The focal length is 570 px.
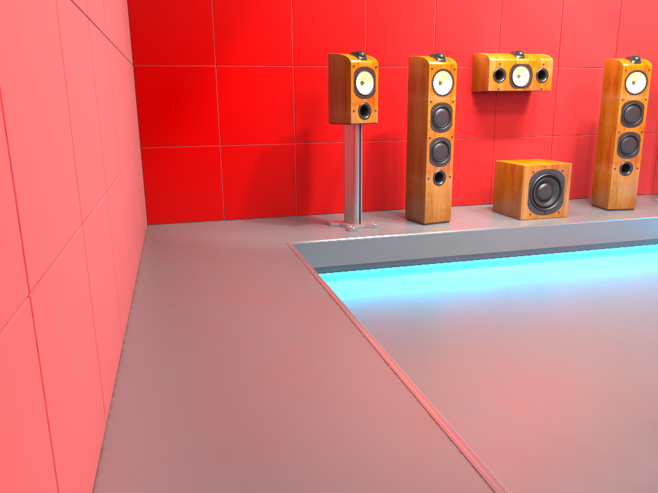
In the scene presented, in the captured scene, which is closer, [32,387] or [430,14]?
[32,387]

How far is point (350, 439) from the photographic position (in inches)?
52.0

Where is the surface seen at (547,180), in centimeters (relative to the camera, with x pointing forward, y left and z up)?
(373, -143, 44)

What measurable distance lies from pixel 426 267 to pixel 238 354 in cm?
203

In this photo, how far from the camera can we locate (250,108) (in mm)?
3726

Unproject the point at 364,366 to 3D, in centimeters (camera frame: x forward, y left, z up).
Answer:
(169, -11, -35)

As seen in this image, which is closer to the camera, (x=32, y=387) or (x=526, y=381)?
(x=32, y=387)

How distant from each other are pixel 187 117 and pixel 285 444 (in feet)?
9.12

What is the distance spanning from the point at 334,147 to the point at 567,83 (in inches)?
73.5

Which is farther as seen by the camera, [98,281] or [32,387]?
[98,281]

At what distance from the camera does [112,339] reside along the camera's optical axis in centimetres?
162

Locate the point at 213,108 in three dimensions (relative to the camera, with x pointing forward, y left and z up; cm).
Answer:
(367, 74, 89)

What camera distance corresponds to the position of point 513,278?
3337mm

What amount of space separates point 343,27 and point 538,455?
2977mm

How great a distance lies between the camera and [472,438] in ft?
5.76

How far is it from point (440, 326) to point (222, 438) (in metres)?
1.52

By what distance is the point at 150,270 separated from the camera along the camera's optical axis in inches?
106

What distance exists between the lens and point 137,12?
342 cm

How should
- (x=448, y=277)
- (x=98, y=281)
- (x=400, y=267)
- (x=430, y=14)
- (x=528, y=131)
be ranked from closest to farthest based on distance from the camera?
1. (x=98, y=281)
2. (x=448, y=277)
3. (x=400, y=267)
4. (x=430, y=14)
5. (x=528, y=131)

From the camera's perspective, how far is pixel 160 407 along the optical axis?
1470 mm

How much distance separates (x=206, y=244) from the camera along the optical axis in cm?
320

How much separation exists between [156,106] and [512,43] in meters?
2.52

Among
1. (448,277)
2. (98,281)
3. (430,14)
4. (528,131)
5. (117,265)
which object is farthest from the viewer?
(528,131)
